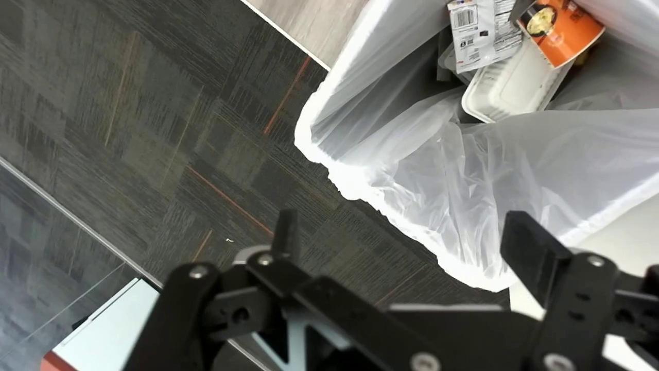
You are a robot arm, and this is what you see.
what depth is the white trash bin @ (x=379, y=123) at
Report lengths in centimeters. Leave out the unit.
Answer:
62.6
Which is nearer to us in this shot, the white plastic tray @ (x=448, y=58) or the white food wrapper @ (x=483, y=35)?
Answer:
white food wrapper
